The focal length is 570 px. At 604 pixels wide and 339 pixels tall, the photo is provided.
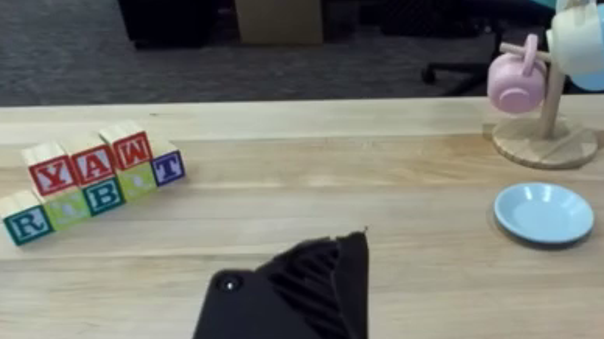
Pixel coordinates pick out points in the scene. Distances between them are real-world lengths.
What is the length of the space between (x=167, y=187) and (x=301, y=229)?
0.145 meters

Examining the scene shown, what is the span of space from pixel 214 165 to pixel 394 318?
26.1 cm

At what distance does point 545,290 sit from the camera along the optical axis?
38.6 centimetres

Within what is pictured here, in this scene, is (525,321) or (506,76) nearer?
(525,321)

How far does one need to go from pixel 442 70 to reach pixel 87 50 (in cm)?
202.4

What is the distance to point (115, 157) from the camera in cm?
50.6

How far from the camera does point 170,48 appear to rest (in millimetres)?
3367

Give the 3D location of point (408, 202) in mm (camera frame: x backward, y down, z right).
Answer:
(-490, 29, 94)

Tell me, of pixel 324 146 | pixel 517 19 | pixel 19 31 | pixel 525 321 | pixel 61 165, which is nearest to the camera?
pixel 525 321

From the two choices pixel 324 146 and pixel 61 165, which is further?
pixel 324 146

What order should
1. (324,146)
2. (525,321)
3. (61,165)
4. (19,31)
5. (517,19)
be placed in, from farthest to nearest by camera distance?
(19,31) > (517,19) > (324,146) > (61,165) > (525,321)

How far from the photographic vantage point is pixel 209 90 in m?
2.863

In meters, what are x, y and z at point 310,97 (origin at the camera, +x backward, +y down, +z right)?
(-2.732, -0.342, 0.046)

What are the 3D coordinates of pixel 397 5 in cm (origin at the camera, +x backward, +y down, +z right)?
(-318.6, -91.5, 53.9)

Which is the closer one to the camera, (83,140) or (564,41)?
(564,41)

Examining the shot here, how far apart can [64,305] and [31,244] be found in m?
0.089

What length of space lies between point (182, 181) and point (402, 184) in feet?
0.675

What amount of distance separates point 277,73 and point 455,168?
251.7 centimetres

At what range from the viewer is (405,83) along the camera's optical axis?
9.086ft

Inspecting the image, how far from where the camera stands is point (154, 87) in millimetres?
2947

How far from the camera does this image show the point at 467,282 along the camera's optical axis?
15.76 inches

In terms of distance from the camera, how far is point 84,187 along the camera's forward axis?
0.501 metres

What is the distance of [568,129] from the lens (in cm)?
55.2
